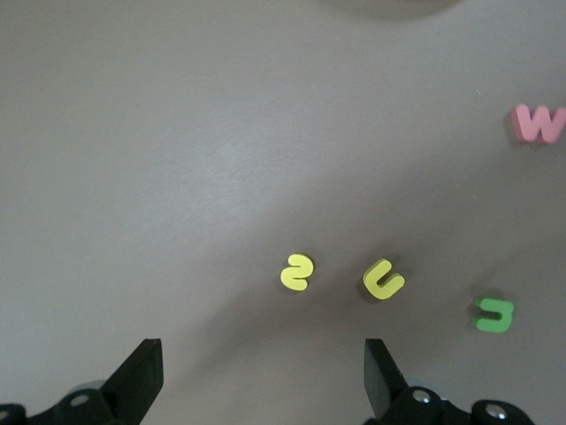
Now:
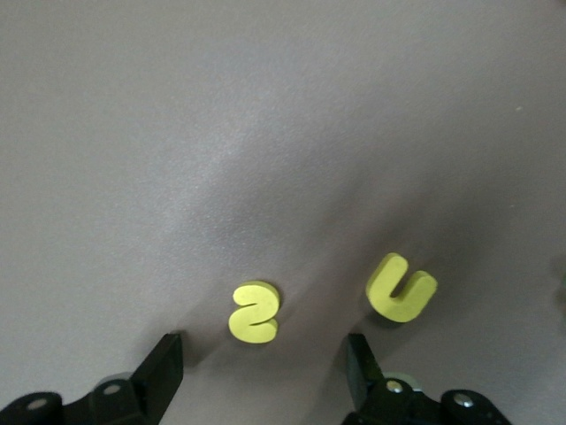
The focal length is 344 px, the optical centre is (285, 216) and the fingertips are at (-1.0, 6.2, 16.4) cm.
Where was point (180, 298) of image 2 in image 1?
[255, 253]
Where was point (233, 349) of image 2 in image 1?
[277, 291]
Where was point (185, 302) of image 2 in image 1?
[257, 256]
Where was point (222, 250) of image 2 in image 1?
[287, 230]
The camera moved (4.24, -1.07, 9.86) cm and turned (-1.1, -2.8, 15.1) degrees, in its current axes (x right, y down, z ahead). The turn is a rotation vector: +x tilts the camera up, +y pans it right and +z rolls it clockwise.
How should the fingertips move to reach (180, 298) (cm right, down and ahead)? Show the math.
In image 1: (255, 253)
Lens distortion: small
Corrected for the turn = (255, 253) rotated by (1.1, 2.8, -15.1) degrees = (281, 251)
Disparity in x = 281 − 180 = 101 px
Pixels from centre = 281 − 285 = -4 px
Depth = (focal length × move right − pixels from centre × move ahead) ÷ disparity = (344 × 4.24 − (-4) × 9.86) ÷ 101 = (1458.56 − (-39.44)) ÷ 101 = 1498 ÷ 101 = 14.8 cm
Right of the camera = (x − centre x) × depth ÷ focal length = (180 − 285) × 14.8 ÷ 344 = -4.5 cm
Down from the camera = (y − centre y) × depth ÷ focal length = (298 − 216) × 14.8 ÷ 344 = 3.5 cm
From the fingertips = (right, down, depth) − fingertips = (-4.5, 3.5, 14.8) − (-1.0, 6.2, 16.4) = (-3.5, -2.7, -1.6) cm
Between the fingers? no
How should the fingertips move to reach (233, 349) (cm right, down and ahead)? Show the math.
In image 1: (277, 291)
Lens distortion: small
Corrected for the turn = (277, 291) rotated by (1.1, 2.8, -15.1) degrees = (313, 282)
Disparity in x = 313 − 233 = 80 px
Pixels from centre = 313 − 285 = 28 px
Depth = (focal length × move right − pixels from centre × move ahead) ÷ disparity = (344 × 4.24 − 28 × 9.86) ÷ 80 = (1458.56 − 276.08) ÷ 80 = 1182.48 ÷ 80 = 14.8 cm
Right of the camera = (x − centre x) × depth ÷ focal length = (233 − 285) × 14.8 ÷ 344 = -2.2 cm
Down from the camera = (y − centre y) × depth ÷ focal length = (349 − 216) × 14.8 ÷ 344 = 5.7 cm
From the fingertips = (right, down, depth) − fingertips = (-2.2, 5.7, 14.8) − (-1.0, 6.2, 16.4) = (-1.2, -0.5, -1.6) cm
Between the fingers? yes
